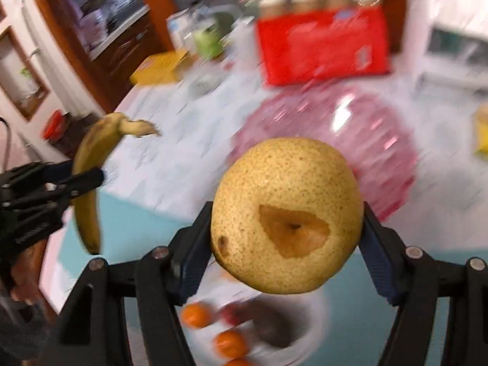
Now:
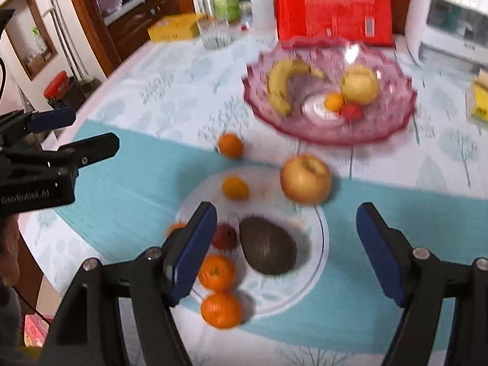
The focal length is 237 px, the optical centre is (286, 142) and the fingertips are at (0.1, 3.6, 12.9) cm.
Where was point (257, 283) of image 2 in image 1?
[265, 349]
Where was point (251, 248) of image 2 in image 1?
[257, 323]
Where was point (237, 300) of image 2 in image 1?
[249, 363]
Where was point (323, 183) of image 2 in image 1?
[323, 262]
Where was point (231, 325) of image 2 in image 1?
out of view
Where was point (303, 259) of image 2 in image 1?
[305, 330]
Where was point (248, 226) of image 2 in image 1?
[252, 307]
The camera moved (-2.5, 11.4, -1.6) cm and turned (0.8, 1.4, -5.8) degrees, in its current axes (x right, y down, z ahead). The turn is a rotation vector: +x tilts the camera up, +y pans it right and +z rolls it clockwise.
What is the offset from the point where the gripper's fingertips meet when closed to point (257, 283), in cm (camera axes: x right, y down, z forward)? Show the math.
Match in image 1: (265, 349)
Lens distortion: too large to triangulate
Depth by eye: about 24.1 cm
Right of the camera: about -3.4 cm
Down from the camera: about 16.6 cm
From the fingertips = (right, down, depth) - fingertips = (-3.4, 16.6, 24.1) - (0.1, 3.6, 12.9) = (-3.5, 13.0, 11.2) cm
Between the fingers? no
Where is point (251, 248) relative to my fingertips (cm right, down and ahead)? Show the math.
Match in image 1: (257, 323)
Lens distortion: too large to triangulate
Depth by eye: about 22.6 cm
Right of the camera: about -3.6 cm
Down from the camera: about 11.0 cm
From the fingertips = (right, down, depth) - fingertips = (-3.6, 11.0, 22.6) - (0.1, 3.6, 12.9) = (-3.7, 7.4, 9.7) cm
Between the fingers? no
